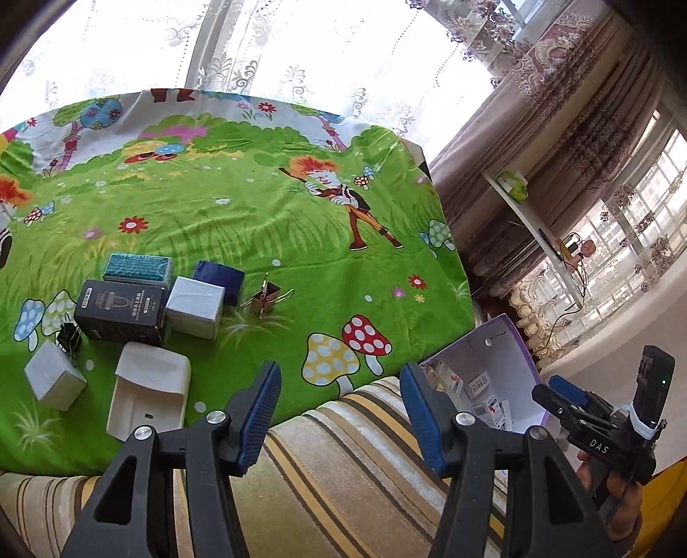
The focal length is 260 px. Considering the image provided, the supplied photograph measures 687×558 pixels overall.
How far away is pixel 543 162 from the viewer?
1.048m

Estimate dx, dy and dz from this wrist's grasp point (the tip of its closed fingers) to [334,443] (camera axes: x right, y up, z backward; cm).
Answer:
(-0.3, -6.8, -3.5)

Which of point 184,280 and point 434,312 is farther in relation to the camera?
point 434,312

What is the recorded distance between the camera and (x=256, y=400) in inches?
3.44

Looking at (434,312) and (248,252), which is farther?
(434,312)

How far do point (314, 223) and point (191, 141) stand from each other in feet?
0.980

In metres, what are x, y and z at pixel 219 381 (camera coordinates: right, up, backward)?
(-0.103, -0.073, -0.204)

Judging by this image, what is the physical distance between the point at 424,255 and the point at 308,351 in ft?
0.919

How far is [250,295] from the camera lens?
0.264 meters

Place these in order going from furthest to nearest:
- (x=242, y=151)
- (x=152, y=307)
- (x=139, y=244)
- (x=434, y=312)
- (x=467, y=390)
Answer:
(x=467, y=390) → (x=242, y=151) → (x=434, y=312) → (x=139, y=244) → (x=152, y=307)

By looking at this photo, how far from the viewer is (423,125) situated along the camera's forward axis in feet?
2.606

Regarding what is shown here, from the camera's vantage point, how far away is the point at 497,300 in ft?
5.458

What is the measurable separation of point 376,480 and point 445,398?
0.098 metres

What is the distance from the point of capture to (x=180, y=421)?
159mm

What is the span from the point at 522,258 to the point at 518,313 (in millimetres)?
633

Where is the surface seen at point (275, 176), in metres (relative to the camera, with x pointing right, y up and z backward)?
(-0.106, 0.201, -0.400)

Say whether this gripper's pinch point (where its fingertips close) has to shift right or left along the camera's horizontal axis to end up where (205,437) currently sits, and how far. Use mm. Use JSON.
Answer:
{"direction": "left", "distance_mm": 40}

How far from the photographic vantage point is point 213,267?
0.765ft

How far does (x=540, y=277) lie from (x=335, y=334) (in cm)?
172.5

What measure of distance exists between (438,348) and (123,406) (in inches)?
14.26

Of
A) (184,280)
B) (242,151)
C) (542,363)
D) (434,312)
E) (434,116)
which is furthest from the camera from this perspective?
(542,363)

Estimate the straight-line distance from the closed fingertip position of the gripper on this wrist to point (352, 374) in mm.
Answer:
142

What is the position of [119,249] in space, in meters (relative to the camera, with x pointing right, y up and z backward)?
(-0.244, 0.052, -0.216)

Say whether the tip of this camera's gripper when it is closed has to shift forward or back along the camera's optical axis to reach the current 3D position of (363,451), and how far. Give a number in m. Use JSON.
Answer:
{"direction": "forward", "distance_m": 0.029}

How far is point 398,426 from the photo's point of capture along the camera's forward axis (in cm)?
18.6

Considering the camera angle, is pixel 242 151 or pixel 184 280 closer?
pixel 184 280

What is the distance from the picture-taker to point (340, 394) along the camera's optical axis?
0.809ft
